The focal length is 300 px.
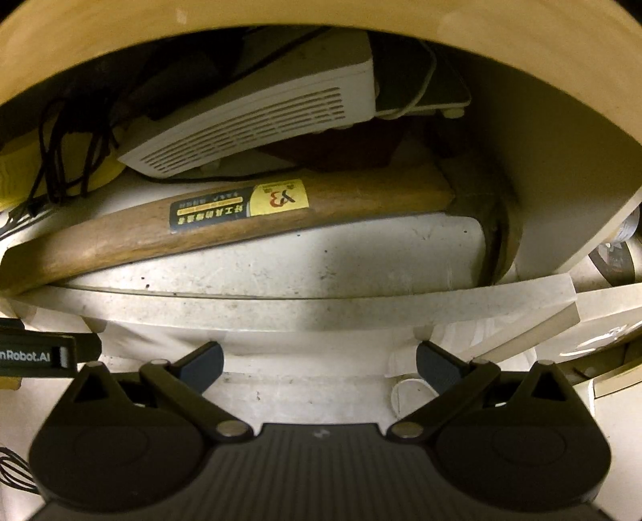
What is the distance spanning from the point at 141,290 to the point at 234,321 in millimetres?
70

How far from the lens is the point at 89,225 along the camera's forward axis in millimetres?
139

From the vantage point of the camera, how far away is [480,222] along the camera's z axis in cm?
15.8

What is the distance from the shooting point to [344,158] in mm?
171

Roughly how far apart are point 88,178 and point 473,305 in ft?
0.796

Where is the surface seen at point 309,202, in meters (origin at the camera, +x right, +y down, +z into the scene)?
(-0.004, -0.033, 0.144)

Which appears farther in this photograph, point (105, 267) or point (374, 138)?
point (374, 138)

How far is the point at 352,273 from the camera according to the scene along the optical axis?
0.147 meters

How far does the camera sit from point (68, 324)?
0.408 feet

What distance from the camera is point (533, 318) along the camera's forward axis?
12.4 centimetres

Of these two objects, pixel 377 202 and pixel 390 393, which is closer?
pixel 377 202

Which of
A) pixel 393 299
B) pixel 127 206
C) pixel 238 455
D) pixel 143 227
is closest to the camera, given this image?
pixel 238 455

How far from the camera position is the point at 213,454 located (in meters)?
0.047

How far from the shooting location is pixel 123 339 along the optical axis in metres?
0.138

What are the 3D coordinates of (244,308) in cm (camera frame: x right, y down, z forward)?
(-3.0, 1.6, 11.8)

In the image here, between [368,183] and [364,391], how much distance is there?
0.487ft

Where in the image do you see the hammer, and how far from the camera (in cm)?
[281,225], 14.5 cm

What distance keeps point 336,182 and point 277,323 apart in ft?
0.258
